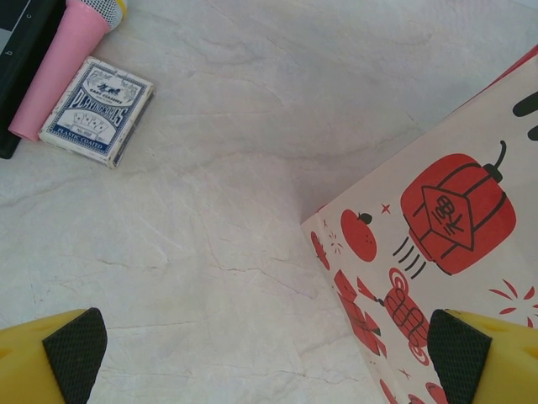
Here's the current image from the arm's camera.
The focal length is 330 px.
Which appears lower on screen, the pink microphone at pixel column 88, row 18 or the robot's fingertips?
the robot's fingertips
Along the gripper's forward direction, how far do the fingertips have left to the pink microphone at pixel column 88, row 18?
approx. 275 mm
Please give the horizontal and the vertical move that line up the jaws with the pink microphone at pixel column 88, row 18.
left: 161 mm / up: 93 mm
